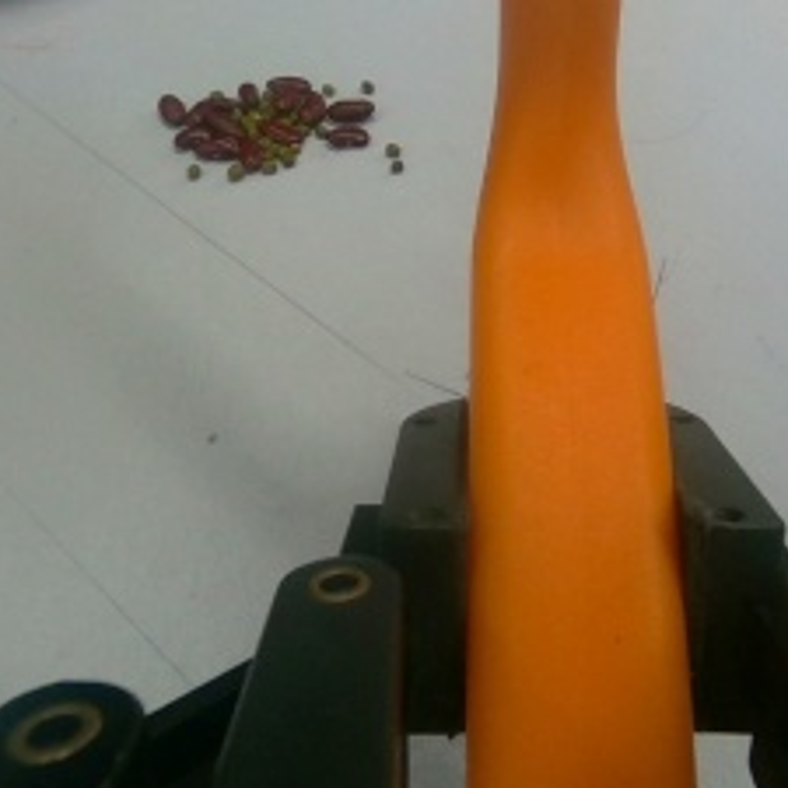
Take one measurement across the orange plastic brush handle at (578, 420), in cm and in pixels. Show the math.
Actual span: about 2.3 cm
Opposite edges: (471, 424), (667, 417)
Span in the image = sqrt((667 - 471)^2 + (424 - 417)^2) = 196 px
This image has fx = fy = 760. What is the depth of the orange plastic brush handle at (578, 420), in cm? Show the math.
Depth = focal length * actual span / span in the image = 760 * 2.3 / 196 = 8.9 cm
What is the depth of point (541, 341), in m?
0.095
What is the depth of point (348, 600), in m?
0.069
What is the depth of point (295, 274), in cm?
23.9
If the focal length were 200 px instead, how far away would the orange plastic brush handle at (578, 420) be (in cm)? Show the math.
Depth = focal length * actual span / span in the image = 200 * 2.3 / 196 = 2.3 cm
